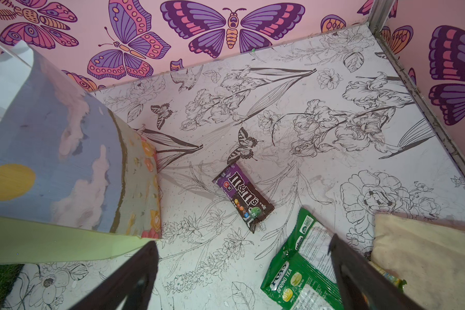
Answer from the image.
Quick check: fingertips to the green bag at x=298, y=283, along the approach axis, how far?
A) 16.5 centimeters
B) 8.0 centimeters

B)

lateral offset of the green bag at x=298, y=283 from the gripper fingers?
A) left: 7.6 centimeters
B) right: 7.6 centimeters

B)

